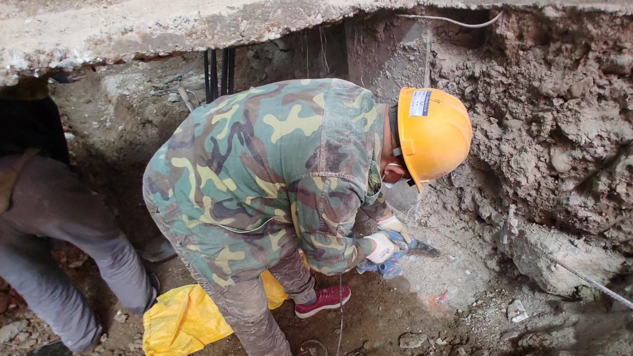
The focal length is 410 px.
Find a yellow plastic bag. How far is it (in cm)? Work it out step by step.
Pixel: (193, 320)
Opposite edges: (143, 341), (308, 266)
Size in the image = √((308 − 143)² + (341 − 266)²) = 181 px
Actual size ≈ 71.1 cm
Distance = focal length × actual size ÷ size in the image = 410 × 71.1 ÷ 181 = 161.1 cm
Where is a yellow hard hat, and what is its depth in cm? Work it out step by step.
Pixel: (431, 133)
Opposite edges: (428, 89), (436, 177)
Size in the image = √((436 − 428)² + (177 − 89)²) = 88 px
Actual size ≈ 21.2 cm
Distance = focal length × actual size ÷ size in the image = 410 × 21.2 ÷ 88 = 98.8 cm
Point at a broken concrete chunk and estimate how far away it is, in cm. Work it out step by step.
Pixel: (559, 249)
Opposite edges: (501, 241), (615, 274)
Size in the image = √((615 − 501)² + (274 − 241)²) = 119 px
Actual size ≈ 38.7 cm
Distance = focal length × actual size ÷ size in the image = 410 × 38.7 ÷ 119 = 133.3 cm
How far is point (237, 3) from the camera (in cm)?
109.9
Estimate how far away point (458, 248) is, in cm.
170.9
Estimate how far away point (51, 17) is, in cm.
97.2
